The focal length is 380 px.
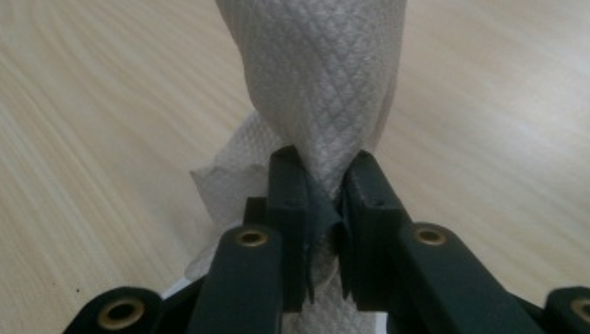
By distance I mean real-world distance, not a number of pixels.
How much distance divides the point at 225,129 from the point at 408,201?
10.0 cm

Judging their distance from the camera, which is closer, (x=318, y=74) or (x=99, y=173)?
(x=318, y=74)

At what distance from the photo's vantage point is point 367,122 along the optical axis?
3.32 inches

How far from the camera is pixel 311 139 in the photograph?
8.5 cm

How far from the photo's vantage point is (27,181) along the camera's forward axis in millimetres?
182

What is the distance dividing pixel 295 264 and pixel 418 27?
23.8cm

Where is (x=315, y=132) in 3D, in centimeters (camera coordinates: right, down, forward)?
(0.4, -0.8, 8.4)

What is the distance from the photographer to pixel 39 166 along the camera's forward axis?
0.187 meters

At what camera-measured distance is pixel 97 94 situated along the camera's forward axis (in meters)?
0.218

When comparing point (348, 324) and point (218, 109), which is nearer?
point (348, 324)

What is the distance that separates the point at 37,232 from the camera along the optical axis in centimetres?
16.6

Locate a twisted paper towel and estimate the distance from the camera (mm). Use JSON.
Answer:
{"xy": [308, 53], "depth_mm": 75}

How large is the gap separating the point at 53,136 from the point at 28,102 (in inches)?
1.35

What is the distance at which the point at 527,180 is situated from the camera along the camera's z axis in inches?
7.47

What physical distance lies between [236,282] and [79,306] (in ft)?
0.409

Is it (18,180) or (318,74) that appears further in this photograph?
(18,180)

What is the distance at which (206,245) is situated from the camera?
0.536ft

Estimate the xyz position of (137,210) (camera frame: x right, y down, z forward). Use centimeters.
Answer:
(-7.2, 2.0, 17.5)
